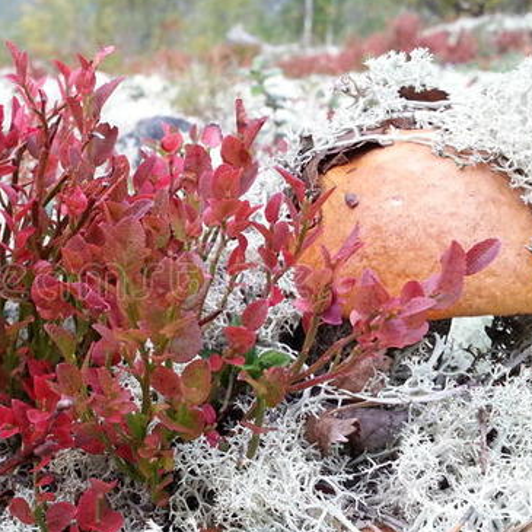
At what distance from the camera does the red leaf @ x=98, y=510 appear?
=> 27.2 centimeters
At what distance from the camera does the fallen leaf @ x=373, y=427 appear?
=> 30.8 centimeters
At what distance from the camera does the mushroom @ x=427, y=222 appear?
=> 30.7 centimeters
